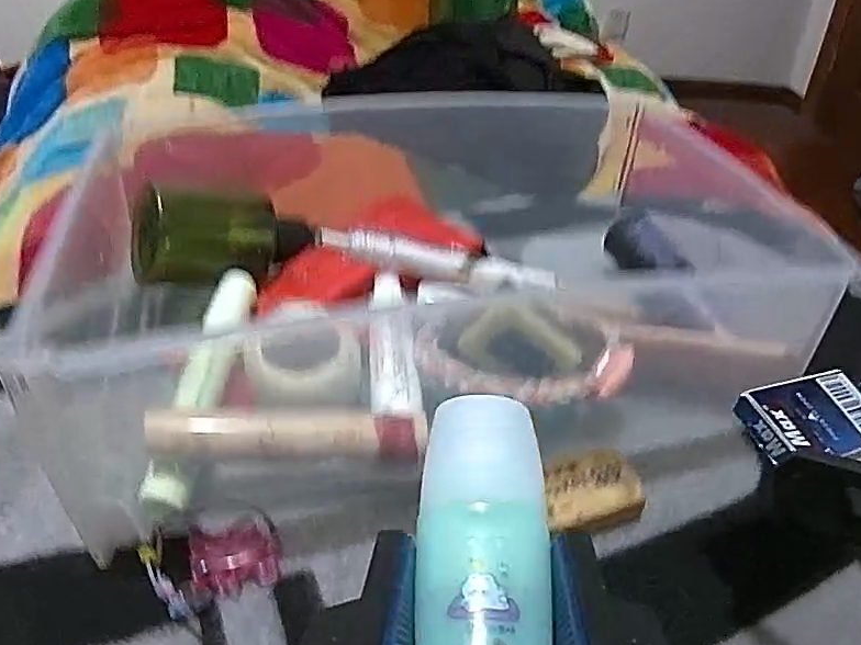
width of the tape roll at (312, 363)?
Around 1.1 inches, I'd say.
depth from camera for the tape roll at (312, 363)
That's 6.1 inches.
